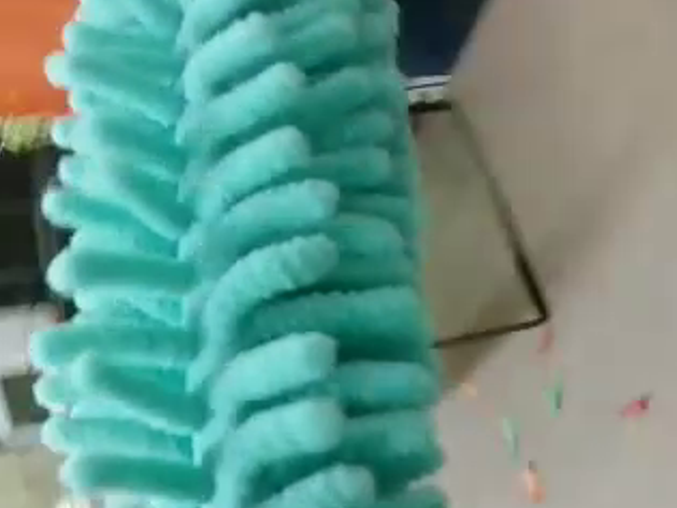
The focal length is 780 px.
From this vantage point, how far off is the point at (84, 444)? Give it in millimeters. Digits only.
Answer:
126
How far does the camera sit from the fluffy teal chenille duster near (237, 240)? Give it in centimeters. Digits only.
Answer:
12.9
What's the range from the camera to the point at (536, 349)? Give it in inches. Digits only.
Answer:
22.8
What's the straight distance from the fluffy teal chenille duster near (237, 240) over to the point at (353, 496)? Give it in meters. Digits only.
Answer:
0.046
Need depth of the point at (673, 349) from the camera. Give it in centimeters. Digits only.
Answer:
44.0
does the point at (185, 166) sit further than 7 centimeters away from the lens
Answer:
yes
